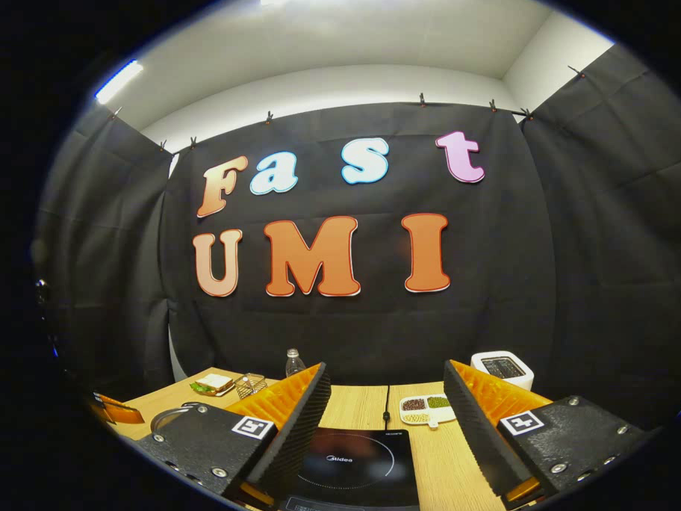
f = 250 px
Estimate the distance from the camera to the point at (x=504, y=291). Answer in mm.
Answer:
712 millimetres
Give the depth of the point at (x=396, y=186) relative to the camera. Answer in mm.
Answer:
842 millimetres
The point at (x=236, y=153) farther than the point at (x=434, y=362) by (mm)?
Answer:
247 millimetres
